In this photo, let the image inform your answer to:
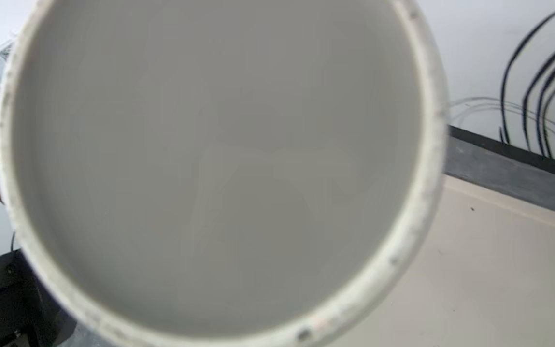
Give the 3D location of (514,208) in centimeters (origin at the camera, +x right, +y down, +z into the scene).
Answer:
(24.2, 2.9, 42.6)

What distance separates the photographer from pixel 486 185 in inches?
18.14

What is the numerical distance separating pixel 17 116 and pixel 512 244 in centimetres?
45.5

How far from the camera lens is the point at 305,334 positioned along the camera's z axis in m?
0.055

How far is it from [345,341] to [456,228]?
394mm

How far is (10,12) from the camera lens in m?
0.359

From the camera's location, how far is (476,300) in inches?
15.07

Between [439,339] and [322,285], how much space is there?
360 millimetres

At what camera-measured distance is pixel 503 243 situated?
1.341 feet

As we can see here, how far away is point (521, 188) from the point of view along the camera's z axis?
0.446m

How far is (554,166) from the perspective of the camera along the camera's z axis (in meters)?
0.474

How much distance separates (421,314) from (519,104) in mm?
276

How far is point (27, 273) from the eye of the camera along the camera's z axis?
0.197 metres

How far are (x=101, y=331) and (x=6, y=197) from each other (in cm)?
2.8

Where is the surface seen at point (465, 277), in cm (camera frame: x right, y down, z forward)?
(18.0, 9.2, 39.9)

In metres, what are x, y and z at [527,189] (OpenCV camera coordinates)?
(0.266, 0.010, 0.443)

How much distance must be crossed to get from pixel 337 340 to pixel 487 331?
33.7 centimetres

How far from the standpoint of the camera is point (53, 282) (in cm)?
5.2
